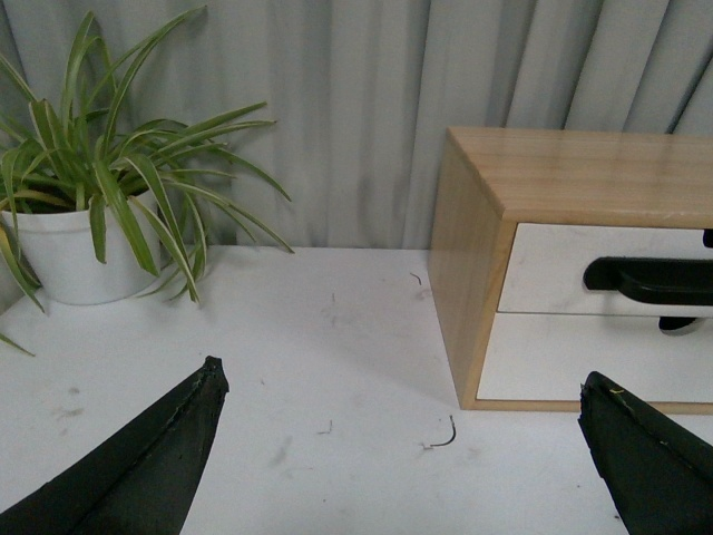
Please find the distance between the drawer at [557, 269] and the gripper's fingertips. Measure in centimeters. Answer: My estimate: 28.2 centimeters.
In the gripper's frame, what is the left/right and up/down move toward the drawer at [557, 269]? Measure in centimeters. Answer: Move 14.7 centimeters to the right and 9.8 centimeters down.
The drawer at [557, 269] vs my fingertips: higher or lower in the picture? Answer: The drawer at [557, 269] is higher in the picture.
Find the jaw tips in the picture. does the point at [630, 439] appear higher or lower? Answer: In the picture, the point at [630, 439] appears lower than the jaw tips.
